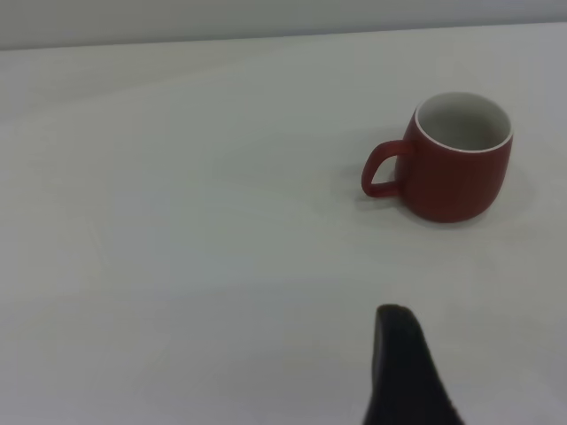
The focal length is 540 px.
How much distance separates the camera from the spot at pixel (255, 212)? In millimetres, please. Around 502 millimetres
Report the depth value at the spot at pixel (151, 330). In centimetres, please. Around 42.5 centimetres
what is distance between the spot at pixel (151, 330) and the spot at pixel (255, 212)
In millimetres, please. Around 143 millimetres
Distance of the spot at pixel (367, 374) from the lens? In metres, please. Around 0.400 metres
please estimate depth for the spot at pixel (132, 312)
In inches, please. Around 17.1 inches
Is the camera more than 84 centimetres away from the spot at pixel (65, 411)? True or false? False
